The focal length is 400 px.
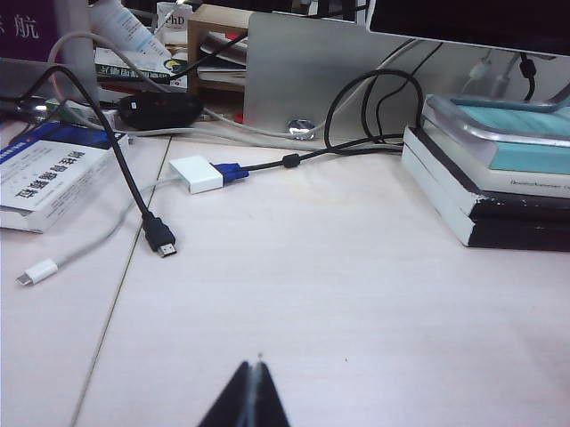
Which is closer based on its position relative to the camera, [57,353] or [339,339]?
[57,353]

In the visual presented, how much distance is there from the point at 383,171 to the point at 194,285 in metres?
0.325

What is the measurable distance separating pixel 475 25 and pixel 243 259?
1.047 ft

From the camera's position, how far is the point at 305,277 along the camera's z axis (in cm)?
34.6

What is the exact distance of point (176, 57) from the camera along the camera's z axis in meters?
0.636

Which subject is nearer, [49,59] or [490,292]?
[490,292]

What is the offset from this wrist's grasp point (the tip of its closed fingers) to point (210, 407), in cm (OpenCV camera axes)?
(-3.8, 7.5, 14.1)

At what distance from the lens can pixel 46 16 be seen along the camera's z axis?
47.7 centimetres

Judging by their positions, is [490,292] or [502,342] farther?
[490,292]

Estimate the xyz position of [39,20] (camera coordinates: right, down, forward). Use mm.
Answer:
(-300, -231, 479)

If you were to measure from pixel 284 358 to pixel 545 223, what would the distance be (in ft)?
1.047

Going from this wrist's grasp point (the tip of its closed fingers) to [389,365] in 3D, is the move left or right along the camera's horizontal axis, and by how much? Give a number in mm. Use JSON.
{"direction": "right", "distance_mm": 76}

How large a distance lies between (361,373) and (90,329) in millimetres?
185

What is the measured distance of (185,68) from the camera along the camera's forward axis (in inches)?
23.37

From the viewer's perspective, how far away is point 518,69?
53.8 cm

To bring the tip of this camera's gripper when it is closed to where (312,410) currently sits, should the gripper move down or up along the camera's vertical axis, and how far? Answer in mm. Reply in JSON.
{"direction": "down", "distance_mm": 81}

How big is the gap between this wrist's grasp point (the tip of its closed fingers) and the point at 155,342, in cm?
20.1

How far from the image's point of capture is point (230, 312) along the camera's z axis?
11.92 inches

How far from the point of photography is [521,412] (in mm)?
262

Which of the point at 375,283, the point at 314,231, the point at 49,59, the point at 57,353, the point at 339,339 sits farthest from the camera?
the point at 49,59

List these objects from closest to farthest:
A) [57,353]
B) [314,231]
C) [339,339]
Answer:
[57,353]
[339,339]
[314,231]

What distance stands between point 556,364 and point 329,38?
44.0cm

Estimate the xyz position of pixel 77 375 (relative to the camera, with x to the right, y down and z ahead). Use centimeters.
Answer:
(-13.0, 9.8, 24.5)

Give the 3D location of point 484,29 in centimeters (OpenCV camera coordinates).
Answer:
(19.0, -18.3, 40.2)

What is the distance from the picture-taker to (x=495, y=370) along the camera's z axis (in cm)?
28.8

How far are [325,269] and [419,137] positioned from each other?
0.880ft

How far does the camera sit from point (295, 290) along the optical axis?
0.331 meters
